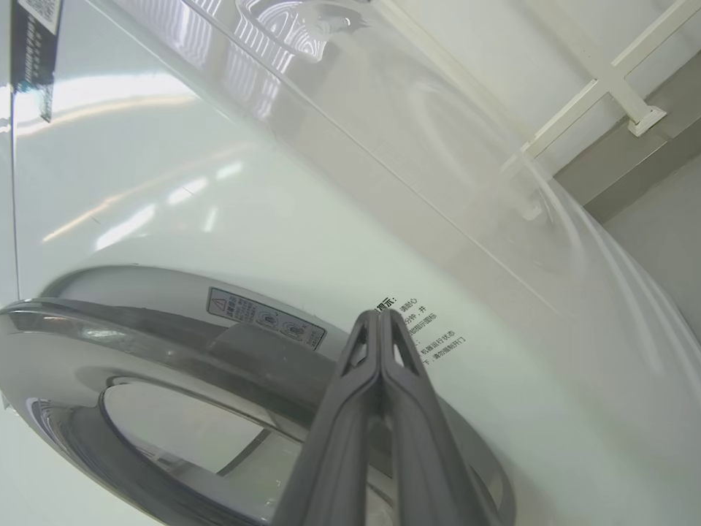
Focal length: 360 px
<question>camera to the spot at (697, 123) distance pls
Answer in cm.</question>
<answer>71.6 centimetres</answer>
<question>Guess how far the shut washing machine door seen at (143, 329) is from the lens. Answer in cm.</question>
<answer>15.8 centimetres</answer>
<question>Quick one: depth of the spot at (638, 204), in cm?</question>
<answer>79.8 centimetres</answer>
